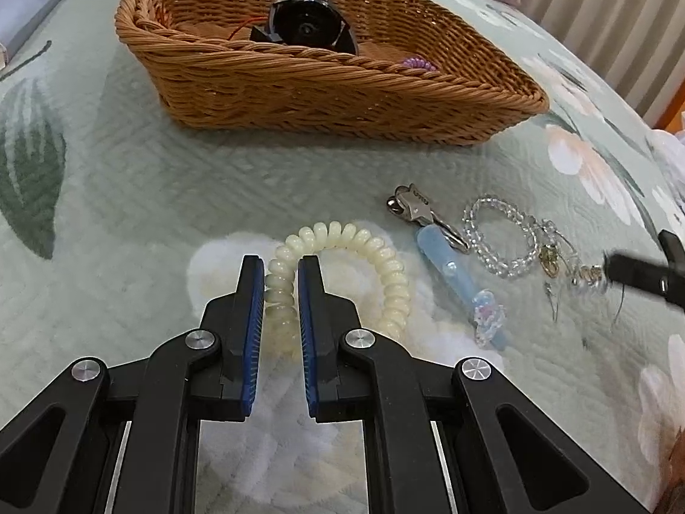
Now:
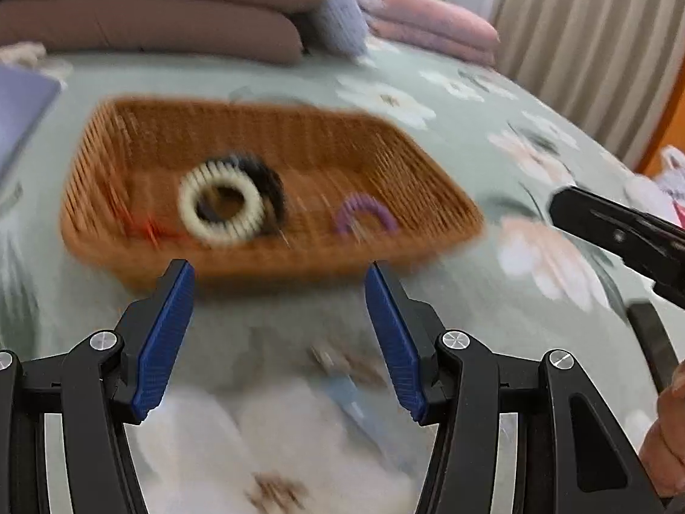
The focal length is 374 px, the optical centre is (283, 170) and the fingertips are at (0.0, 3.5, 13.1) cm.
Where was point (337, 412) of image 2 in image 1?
[423, 269]
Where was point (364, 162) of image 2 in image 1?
[418, 42]
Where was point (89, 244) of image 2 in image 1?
[156, 31]
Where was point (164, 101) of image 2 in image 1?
out of view
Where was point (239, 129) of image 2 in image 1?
out of view
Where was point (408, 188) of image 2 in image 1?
[466, 65]
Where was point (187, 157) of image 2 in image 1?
[238, 13]
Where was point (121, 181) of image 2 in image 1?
[170, 21]
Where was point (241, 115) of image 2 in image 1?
out of view
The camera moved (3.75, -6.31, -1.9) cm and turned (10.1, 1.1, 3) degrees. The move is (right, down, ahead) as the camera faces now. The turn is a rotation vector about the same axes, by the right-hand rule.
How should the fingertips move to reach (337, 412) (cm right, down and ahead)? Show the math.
Same point in image 1: (423, 269)
Lens distortion: large, but it has little effect on this depth
Without the rotation = (423, 269) rotated by (-10.1, -1.1, -3) degrees = (431, 335)
Disparity in x = 431 - 337 = 94 px
Pixels from centre = 431 - 283 = 148 px
Depth = (focal length × move right - pixels from centre × move ahead) / disparity = (374 × 3.75 - 148 × (-1.9)) / 94 = (1402.5 - (-281.2)) / 94 = 1683.7 / 94 = 17.9 cm
Right of the camera ≈ 3.1 cm
Down from the camera ≈ 13.8 cm
From the fingertips = (right, down, depth) - fingertips = (3.1, 13.8, 17.9) - (0.0, 3.5, 13.1) = (3.1, 10.3, 4.8) cm
If I closed now, would that point be between the fingertips? no
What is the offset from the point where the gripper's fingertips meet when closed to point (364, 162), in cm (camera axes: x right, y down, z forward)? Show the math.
Same point in image 1: (418, 42)
Lens distortion: too large to triangulate
Depth ≈ 38.0 cm
Right of the camera ≈ 8.4 cm
Down from the camera ≈ -0.8 cm
From the fingertips = (right, down, depth) - fingertips = (8.4, -0.8, 38.0) - (0.0, 3.5, 13.1) = (8.4, -4.3, 24.9) cm
If I closed now, would that point be between the fingertips? no
